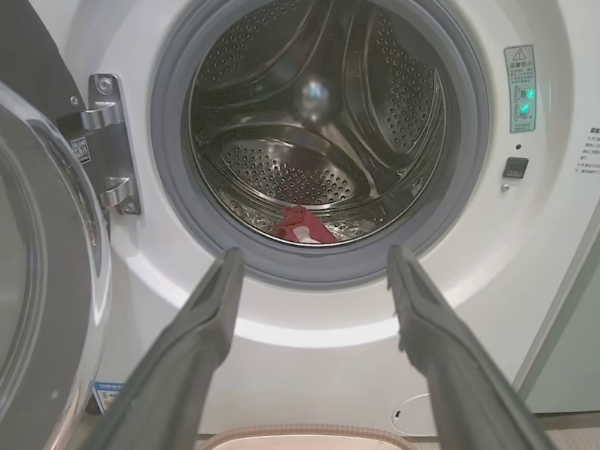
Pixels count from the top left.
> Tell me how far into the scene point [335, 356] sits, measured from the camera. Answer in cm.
49.3
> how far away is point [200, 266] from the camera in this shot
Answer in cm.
44.3
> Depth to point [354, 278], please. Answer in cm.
45.1
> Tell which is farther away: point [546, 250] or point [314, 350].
point [314, 350]
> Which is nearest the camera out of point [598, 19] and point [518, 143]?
point [598, 19]
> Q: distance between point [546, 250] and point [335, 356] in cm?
28.9
